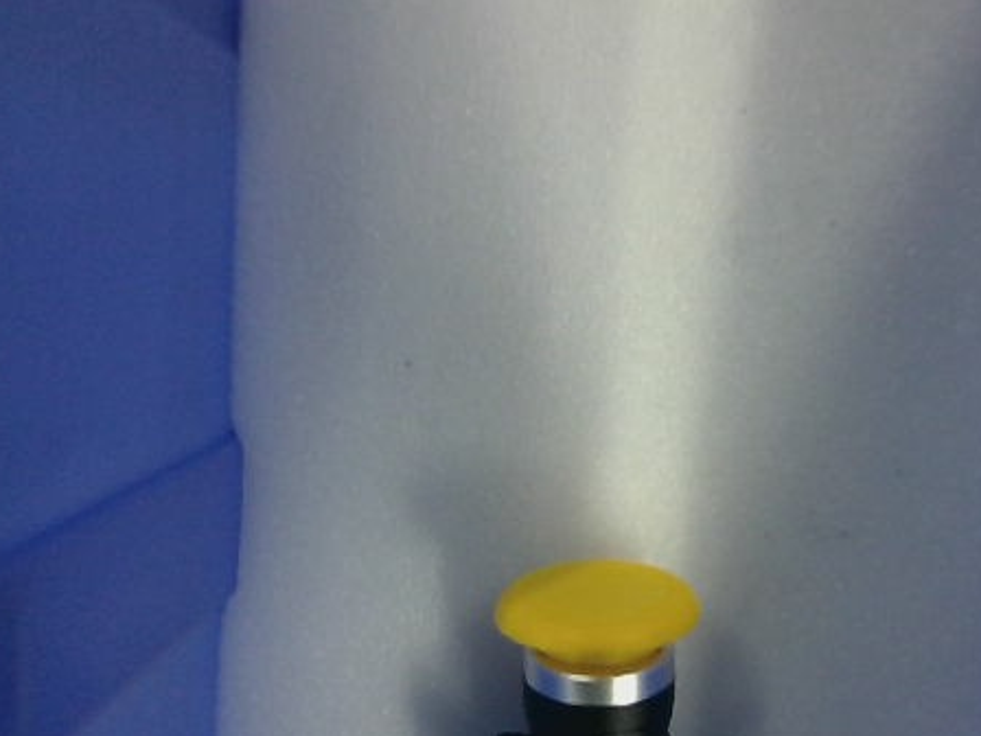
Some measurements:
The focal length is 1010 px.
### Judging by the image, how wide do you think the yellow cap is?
around 3.9 centimetres

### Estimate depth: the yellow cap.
around 18.8 centimetres

